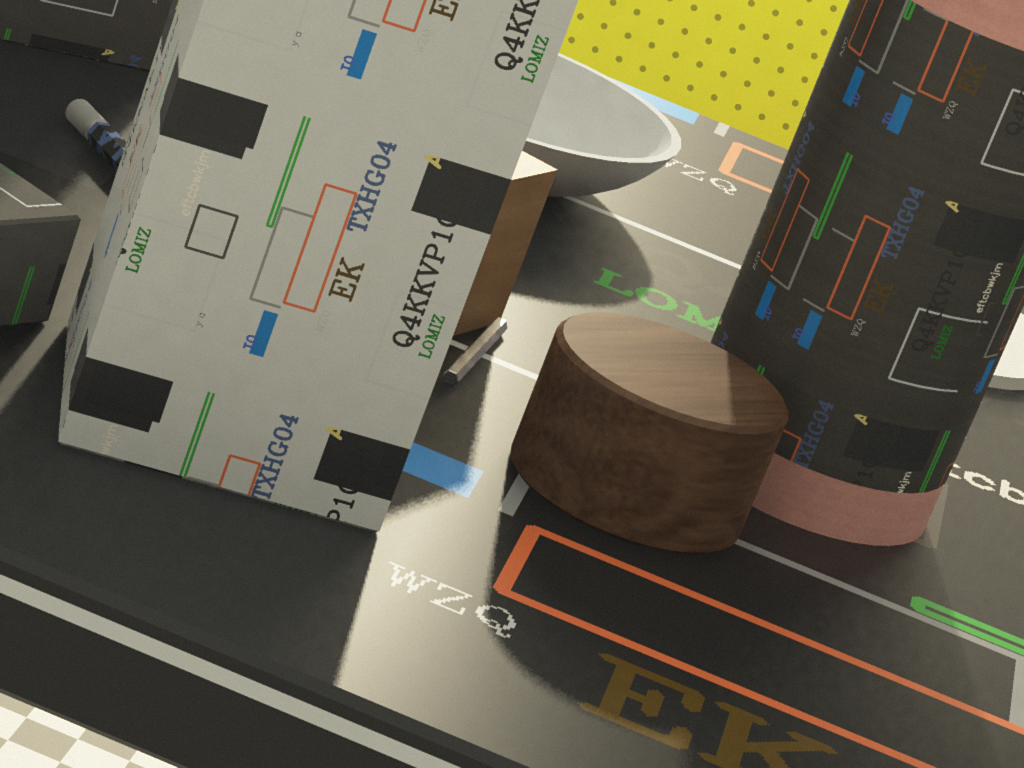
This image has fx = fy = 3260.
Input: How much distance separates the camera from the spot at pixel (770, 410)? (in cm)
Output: 75.8 cm
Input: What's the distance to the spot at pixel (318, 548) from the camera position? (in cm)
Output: 68.7 cm
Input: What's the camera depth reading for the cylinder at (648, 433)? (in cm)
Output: 73.6 cm
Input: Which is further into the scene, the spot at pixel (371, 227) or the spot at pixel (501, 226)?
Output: the spot at pixel (501, 226)
